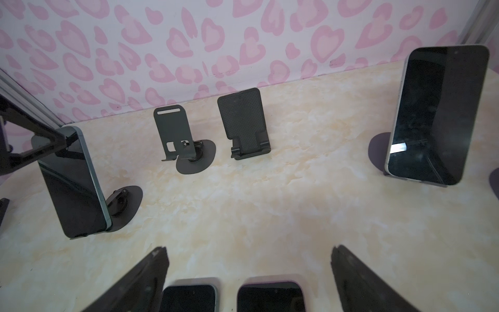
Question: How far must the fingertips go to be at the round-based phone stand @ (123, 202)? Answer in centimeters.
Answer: 30.8 centimeters

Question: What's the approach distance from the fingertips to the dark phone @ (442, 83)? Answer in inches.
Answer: 5.8 inches

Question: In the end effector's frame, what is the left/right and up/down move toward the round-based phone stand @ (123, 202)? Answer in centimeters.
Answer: left: 21.7 centimeters / down: 11.9 centimeters

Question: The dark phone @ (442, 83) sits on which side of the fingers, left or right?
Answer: right

